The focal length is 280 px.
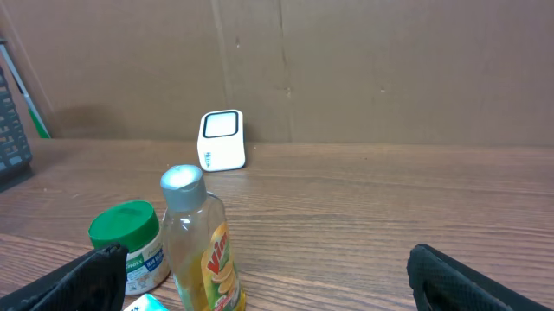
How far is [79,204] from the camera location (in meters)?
0.497

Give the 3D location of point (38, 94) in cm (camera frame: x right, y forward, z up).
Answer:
(-72.5, 85.3, 18.4)

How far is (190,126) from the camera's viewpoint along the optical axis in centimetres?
72.9

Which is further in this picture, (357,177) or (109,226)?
(357,177)

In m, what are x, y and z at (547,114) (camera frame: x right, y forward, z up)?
(0.482, 0.492, 0.070)

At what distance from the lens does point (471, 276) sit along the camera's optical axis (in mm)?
70

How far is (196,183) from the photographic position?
20.5cm

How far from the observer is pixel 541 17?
1.443ft

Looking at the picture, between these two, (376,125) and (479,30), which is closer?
(479,30)

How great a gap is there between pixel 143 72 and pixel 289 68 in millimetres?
379

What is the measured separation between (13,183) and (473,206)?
0.856 metres

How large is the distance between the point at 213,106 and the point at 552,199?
63.4cm

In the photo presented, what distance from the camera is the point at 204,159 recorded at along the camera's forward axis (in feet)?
1.788

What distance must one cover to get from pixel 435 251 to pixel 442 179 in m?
0.432

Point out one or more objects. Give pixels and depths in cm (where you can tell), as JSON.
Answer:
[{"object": "brown cardboard wall", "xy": [346, 60], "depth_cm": 54.7}, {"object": "bottle", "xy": [201, 251], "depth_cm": 21.6}, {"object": "jar", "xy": [131, 246]}]

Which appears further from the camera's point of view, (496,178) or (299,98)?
(299,98)

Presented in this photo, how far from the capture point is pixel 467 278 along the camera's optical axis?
6.8 cm

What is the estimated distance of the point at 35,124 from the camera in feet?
3.015
